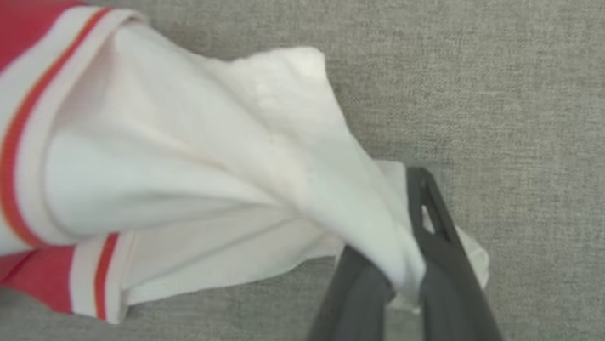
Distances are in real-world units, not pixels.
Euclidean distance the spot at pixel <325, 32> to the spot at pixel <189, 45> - 1.7 inches
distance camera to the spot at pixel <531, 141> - 4.8 inches
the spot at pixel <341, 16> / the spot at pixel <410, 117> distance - 1.5 inches
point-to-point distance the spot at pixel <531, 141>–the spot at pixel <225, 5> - 4.2 inches
